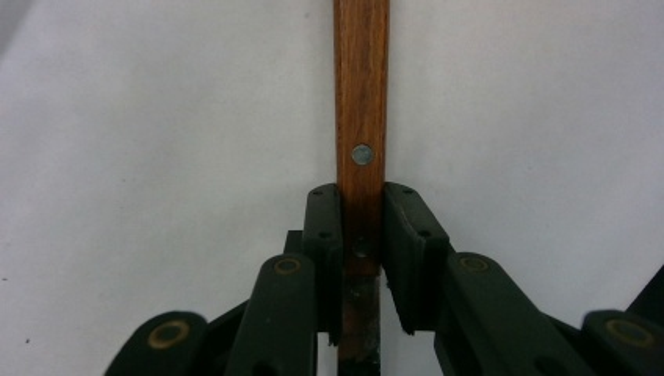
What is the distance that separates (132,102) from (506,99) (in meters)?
0.120

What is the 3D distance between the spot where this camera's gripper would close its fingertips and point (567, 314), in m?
0.079

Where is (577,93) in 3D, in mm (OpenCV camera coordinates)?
(79, -31, 108)

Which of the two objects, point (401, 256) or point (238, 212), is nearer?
point (401, 256)

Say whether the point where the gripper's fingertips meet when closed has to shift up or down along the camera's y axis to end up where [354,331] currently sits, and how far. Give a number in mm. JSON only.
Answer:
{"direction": "down", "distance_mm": 33}

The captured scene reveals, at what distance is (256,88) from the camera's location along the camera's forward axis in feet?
0.353

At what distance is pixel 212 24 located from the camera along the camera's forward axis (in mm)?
106

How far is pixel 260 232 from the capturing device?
0.111 m

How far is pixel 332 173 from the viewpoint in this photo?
4.33 inches

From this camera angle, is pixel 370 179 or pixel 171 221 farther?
pixel 171 221

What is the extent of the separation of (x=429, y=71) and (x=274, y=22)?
51 millimetres

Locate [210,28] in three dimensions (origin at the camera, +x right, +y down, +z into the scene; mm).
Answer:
(-38, -50, 106)

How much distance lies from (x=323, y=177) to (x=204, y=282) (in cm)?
5.3

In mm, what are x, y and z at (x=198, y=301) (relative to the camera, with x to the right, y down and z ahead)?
(-45, 38, 113)

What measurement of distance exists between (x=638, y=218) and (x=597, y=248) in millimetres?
16

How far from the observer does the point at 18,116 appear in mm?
108

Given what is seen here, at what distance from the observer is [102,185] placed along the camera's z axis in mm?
110

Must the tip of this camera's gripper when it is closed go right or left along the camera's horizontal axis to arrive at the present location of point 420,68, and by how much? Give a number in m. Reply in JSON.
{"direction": "right", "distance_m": 0.018}

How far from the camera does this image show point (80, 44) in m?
0.106

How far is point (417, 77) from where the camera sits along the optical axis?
0.353ft

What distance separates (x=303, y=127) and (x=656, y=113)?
0.374ft

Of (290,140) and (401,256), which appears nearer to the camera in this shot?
(401,256)

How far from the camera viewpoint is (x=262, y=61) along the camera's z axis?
107 mm

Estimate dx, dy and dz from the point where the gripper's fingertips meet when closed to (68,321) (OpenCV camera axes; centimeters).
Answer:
(-9.8, 3.8, 0.0)

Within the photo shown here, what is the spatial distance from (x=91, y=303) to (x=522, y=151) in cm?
15.1
